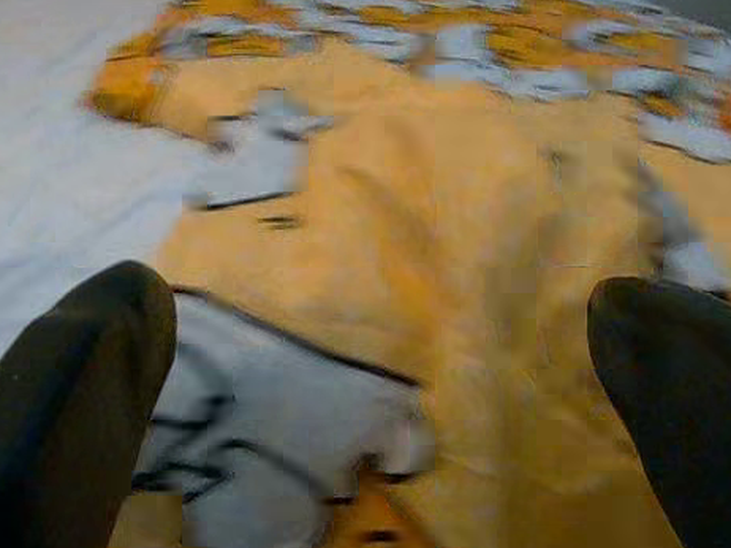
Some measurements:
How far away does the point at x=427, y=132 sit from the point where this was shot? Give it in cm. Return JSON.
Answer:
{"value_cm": 41.7}
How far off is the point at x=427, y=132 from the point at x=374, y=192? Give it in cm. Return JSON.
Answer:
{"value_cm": 5.4}
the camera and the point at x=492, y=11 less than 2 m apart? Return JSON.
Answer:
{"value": true}
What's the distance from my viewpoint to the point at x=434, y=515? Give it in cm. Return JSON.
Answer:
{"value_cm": 34.0}
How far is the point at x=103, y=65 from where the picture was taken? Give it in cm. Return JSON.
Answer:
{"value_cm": 67.5}
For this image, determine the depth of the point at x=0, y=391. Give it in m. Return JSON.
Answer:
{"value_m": 0.064}
